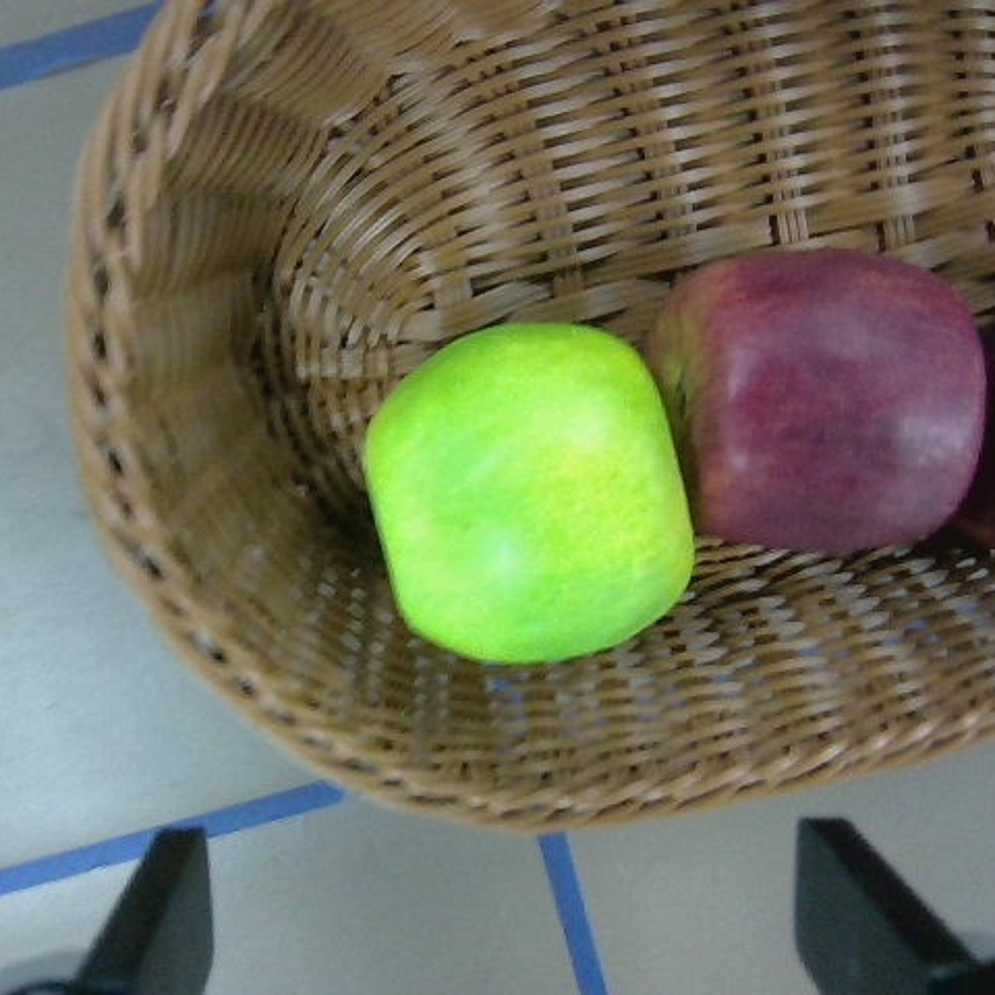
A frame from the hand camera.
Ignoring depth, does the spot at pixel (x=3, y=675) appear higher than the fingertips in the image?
Yes.
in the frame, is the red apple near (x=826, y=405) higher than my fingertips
Yes.
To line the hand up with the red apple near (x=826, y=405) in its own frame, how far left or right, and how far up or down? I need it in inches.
3.0 inches to the right, then 2.9 inches up.
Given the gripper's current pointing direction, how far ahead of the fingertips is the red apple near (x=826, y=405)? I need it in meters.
Around 0.058 meters.
